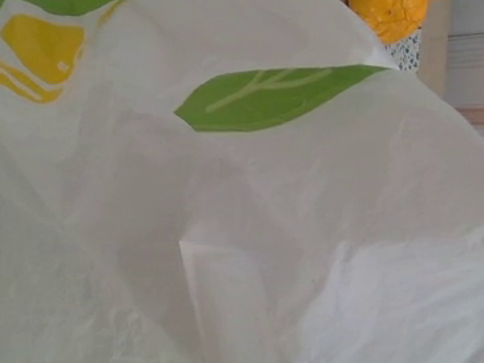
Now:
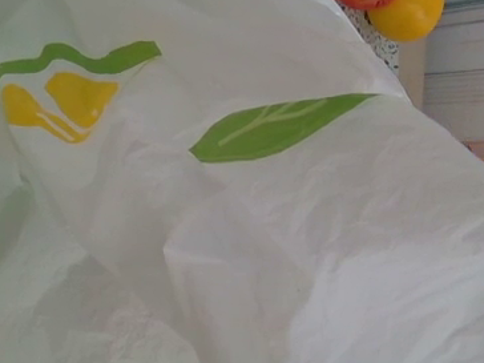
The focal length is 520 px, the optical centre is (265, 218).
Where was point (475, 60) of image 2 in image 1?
out of view
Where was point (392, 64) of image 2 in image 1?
[416, 24]
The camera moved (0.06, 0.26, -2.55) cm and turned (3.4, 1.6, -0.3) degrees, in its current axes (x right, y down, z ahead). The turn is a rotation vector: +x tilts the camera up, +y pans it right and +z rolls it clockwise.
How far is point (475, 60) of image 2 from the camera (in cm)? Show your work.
In image 1: out of view, so can't triangulate
Depth by eye ≈ 77.7 cm
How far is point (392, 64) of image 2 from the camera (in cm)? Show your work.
In image 1: (416, 24)
Lens distortion: small
Corrected for the turn = (416, 24) rotated by (-3.4, -1.6, 0.3) degrees = (398, 60)
Shift in x = 398 - 392 = 6 px, too small to triangulate
Depth by eye ≈ 61.8 cm
